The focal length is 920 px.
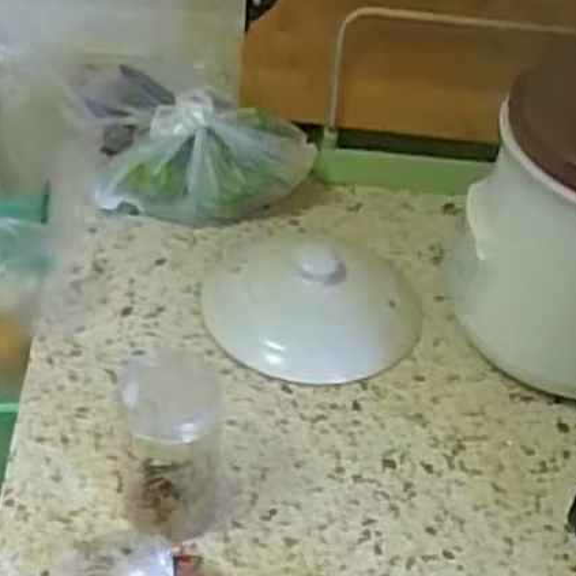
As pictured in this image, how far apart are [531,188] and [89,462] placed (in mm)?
367

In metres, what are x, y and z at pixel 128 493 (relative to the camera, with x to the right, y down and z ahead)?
(-0.111, 0.143, 0.625)

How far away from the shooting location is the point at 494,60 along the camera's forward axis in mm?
875

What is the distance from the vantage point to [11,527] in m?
0.606

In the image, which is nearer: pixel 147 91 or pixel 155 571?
pixel 155 571

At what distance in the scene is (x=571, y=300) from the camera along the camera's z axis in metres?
0.679

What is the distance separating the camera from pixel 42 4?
962 mm

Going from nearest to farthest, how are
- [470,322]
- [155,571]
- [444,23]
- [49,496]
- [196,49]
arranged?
[155,571]
[49,496]
[470,322]
[444,23]
[196,49]

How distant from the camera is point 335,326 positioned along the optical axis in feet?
2.464

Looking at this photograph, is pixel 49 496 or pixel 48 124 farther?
pixel 48 124

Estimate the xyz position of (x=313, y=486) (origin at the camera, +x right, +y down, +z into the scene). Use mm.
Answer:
(19, 144, 652)

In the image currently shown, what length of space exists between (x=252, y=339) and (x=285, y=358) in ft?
0.106

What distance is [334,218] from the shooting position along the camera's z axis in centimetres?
89.4

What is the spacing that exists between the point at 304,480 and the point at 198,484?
9.1 cm

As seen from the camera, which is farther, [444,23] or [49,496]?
[444,23]

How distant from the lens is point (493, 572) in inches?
24.01

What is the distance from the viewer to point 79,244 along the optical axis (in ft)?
2.798

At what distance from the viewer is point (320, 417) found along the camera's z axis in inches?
27.69

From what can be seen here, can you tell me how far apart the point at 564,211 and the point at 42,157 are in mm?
518

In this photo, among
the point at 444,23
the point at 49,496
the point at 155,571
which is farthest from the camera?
the point at 444,23

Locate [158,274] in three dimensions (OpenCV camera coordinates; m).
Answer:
(-0.113, -0.010, 0.813)

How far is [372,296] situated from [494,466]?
174mm

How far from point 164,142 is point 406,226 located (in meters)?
0.245
